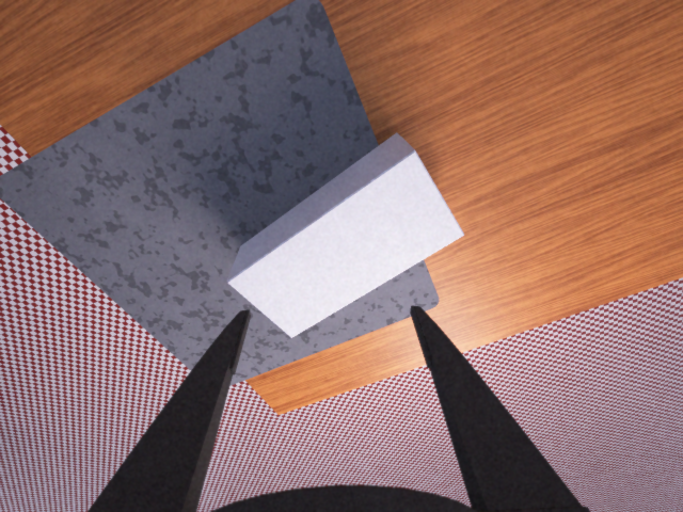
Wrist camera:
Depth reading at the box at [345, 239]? The estimated depth of the box at [345, 239] from the camera is 20.6 cm.
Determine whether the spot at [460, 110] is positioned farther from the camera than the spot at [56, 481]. no
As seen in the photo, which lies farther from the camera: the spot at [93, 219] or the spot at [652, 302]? Seen from the camera, of the spot at [93, 219] and the spot at [652, 302] the further one is the spot at [652, 302].
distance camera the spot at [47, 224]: In this image, the depth of the spot at [47, 224] is roughly 24.0 cm.
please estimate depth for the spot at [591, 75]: The camera depth at the spot at [591, 75] is 21.2 cm.
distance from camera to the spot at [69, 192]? The range from the camera to the spot at [69, 192] is 22.9 cm.
